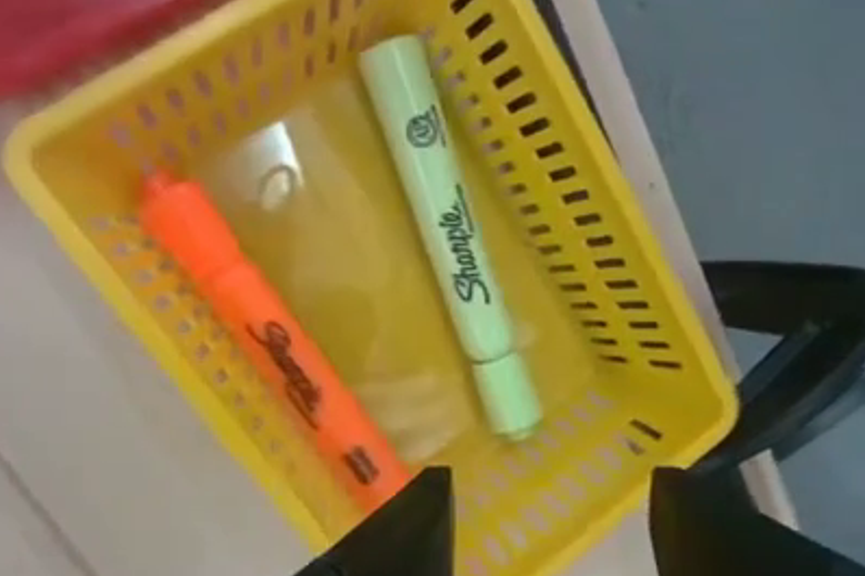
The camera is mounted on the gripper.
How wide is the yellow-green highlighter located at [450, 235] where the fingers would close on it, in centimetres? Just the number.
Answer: 1.6
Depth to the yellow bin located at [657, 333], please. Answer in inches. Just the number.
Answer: 7.8
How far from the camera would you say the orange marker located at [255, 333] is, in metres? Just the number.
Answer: 0.188
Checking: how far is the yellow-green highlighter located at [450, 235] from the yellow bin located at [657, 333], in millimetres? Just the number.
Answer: 65
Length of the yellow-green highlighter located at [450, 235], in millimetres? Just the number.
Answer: 121
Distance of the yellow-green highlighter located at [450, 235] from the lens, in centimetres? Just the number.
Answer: 20.3
